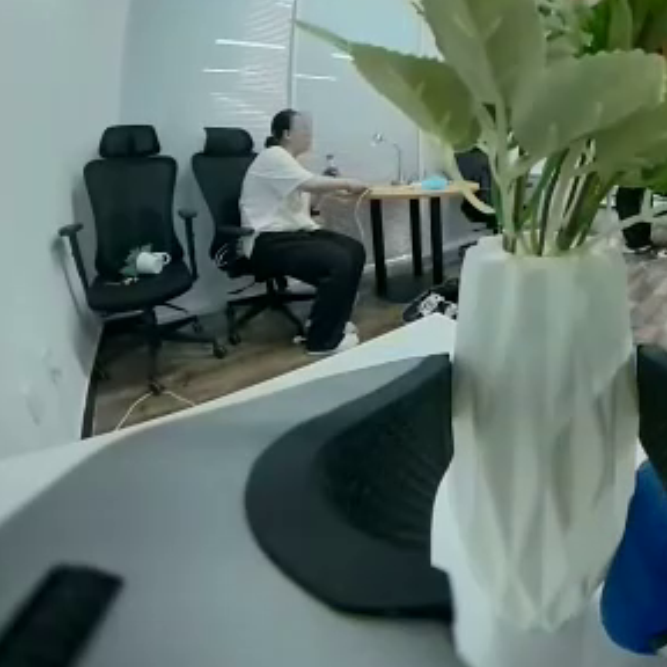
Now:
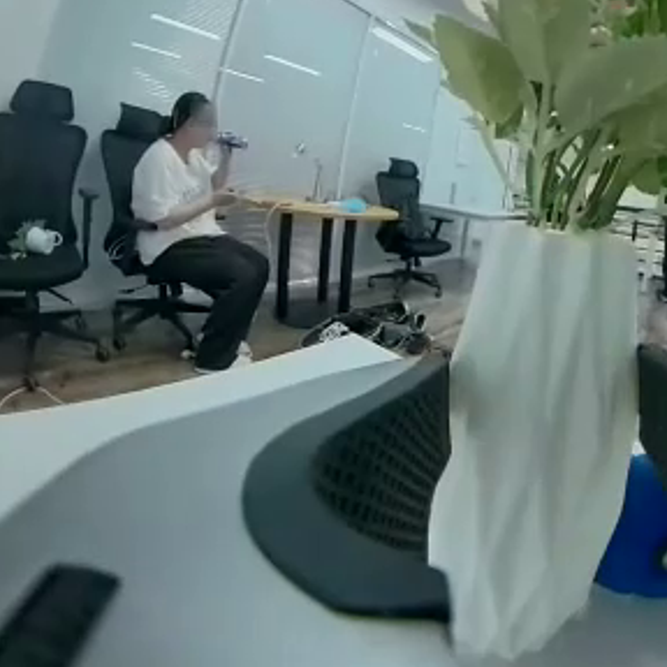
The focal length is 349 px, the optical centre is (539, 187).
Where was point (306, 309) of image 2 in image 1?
[405, 284]
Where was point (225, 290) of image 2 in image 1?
[325, 278]
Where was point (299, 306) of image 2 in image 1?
[398, 283]
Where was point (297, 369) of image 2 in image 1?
[382, 354]
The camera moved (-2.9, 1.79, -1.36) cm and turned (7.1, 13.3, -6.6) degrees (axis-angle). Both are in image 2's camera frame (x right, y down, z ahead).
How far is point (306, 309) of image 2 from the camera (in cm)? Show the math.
Match in image 1: (405, 284)
Lens distortion: too large to triangulate
Depth by eye ≈ 215.6 cm
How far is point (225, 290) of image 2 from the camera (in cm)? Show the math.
Match in image 1: (325, 278)
Lens distortion: too large to triangulate
Depth by eye ≈ 127.3 cm
